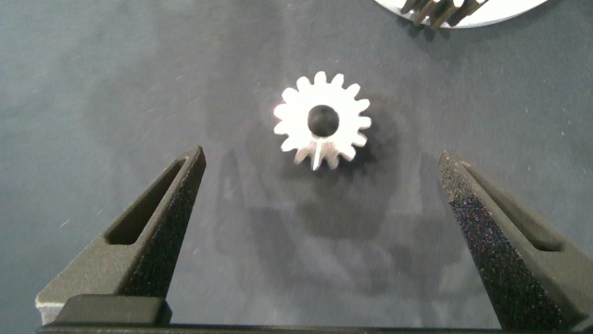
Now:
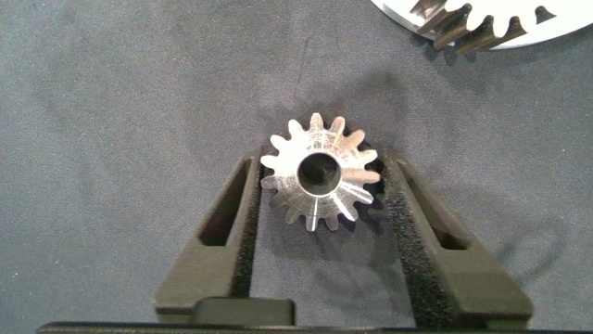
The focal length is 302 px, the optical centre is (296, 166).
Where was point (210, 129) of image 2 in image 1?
[233, 96]
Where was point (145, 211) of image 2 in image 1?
hidden
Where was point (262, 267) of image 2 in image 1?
[275, 215]
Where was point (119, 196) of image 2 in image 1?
[155, 153]
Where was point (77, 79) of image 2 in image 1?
[126, 57]
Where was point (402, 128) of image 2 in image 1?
[391, 93]
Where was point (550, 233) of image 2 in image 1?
[521, 182]
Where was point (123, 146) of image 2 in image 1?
[161, 111]
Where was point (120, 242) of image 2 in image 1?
hidden
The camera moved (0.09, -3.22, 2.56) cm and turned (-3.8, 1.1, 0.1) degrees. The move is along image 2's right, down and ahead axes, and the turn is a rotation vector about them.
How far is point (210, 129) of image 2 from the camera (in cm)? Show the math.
Match in image 1: (233, 96)
Lens distortion: small
Without the rotation = (233, 96) rotated by (3.8, -1.1, -0.1) degrees = (226, 74)
Parallax in y = 74 − 129 = -55 px
Pixels from centre = 74 − 166 = -92 px
Depth = (focal length × move down − pixels from centre × move ahead) ÷ parallax = (302 × (-3.22) − (-92) × 2.56) ÷ (-55) = (-972.44 − (-235.52)) ÷ (-55) = -736.92 ÷ (-55) = 13.4 cm
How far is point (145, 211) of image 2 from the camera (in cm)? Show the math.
Match in image 1: hidden, so can't triangulate
Depth by eye ≈ 14.1 cm
